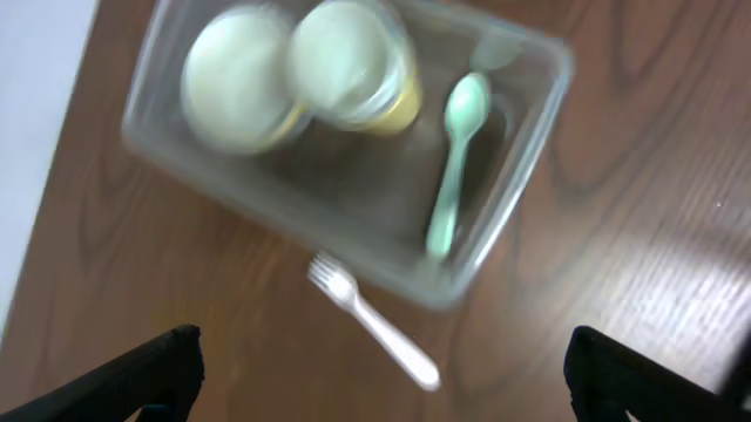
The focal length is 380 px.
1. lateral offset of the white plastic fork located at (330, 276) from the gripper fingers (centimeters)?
Roughly 4.6 cm to the left.
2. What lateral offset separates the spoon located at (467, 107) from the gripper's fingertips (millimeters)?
For the spoon located at (467, 107): 76 mm to the right.
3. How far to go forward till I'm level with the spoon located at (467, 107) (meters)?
0.259 m or so.
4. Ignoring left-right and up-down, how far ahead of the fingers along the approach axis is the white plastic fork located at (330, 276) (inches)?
9.3 in from the fingertips.
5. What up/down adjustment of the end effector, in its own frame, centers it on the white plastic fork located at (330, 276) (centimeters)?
For the arm to point straight at the white plastic fork located at (330, 276), its up/down shift in the end effector's frame is 14.9 cm down.
